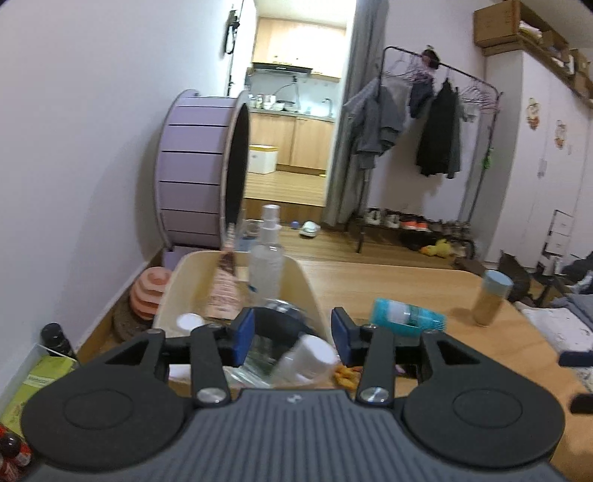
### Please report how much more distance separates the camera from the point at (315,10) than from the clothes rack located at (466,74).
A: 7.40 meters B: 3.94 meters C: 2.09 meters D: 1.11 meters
D

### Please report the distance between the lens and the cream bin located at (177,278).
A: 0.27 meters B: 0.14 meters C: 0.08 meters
A

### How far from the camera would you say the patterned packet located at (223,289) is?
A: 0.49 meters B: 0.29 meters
B

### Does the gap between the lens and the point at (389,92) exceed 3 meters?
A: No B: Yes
A

